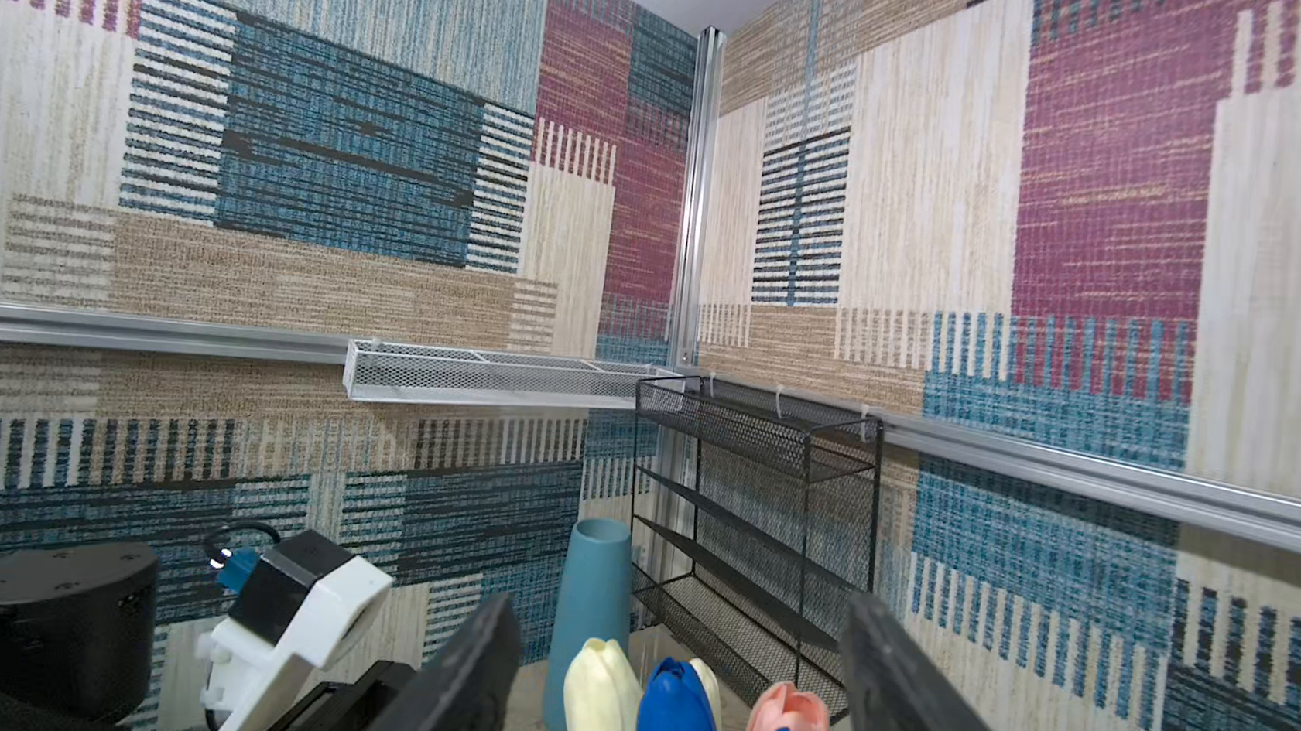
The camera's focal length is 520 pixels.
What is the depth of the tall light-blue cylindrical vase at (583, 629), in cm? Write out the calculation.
Physical span ≈ 8.7 cm
Edge pixels: (554, 625), (628, 635)
Apparent span = √((628 - 554)² + (635 - 625)²) = 75 px
Depth = focal length · physical span / apparent span = 520 · 8.7 / 75 = 60.3 cm
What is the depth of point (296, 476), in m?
0.61
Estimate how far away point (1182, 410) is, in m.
0.41
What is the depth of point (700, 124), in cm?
90.0
